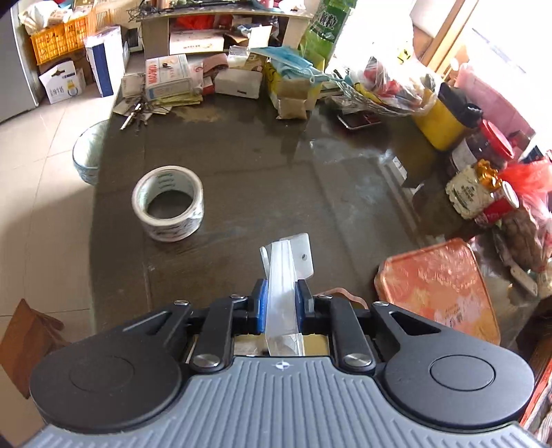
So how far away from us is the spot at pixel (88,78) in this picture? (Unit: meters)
1.119 meters
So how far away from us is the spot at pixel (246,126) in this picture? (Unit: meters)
0.459 meters
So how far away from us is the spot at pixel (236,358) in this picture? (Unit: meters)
0.064 meters
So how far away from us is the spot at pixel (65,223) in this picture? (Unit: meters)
0.774 meters
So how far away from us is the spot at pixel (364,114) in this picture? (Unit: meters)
0.549 meters
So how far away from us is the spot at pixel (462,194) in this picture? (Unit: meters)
0.460 meters
